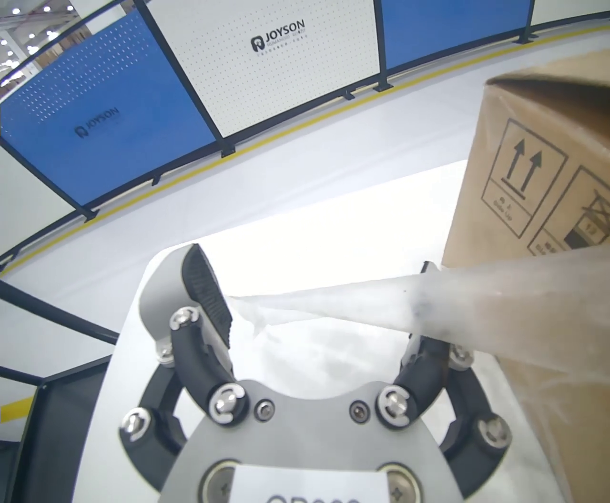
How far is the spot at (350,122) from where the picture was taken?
I'd say 1.74 m.
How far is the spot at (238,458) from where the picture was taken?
I'd say 0.05 m.
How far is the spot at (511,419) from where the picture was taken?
I'd say 0.14 m.
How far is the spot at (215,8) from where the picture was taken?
I'd say 1.36 m.
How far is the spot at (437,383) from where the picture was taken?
I'd say 0.07 m.
